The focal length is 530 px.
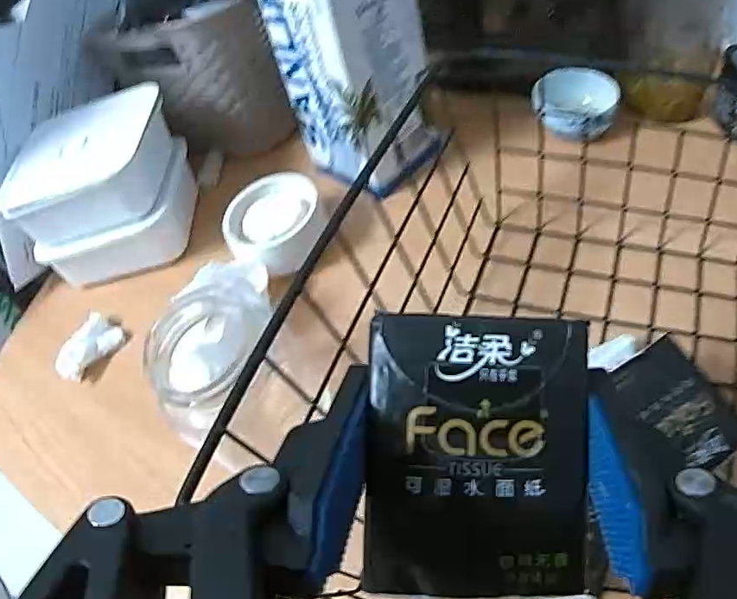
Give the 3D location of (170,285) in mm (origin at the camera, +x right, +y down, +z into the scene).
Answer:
(-149, -7, 378)

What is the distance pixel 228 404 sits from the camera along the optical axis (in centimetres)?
16.6

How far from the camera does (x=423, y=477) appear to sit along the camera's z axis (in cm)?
10.3

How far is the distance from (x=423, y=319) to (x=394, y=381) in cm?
1.4

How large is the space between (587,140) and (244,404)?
298 millimetres

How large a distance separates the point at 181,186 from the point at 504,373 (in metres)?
0.345

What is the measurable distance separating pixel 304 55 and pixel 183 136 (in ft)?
0.580

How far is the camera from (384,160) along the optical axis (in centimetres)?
35.8

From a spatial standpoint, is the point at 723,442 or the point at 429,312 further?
the point at 429,312

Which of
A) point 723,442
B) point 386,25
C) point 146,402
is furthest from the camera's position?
point 146,402

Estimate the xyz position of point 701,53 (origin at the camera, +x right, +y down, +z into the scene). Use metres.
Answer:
(0.241, -0.181, 0.304)

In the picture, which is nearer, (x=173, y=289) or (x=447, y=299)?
(x=447, y=299)

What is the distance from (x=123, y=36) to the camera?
0.358 meters

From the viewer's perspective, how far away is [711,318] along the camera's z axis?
256 mm

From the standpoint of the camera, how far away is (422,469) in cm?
10.4

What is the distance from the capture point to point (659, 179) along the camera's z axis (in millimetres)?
325

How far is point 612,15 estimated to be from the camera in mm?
317
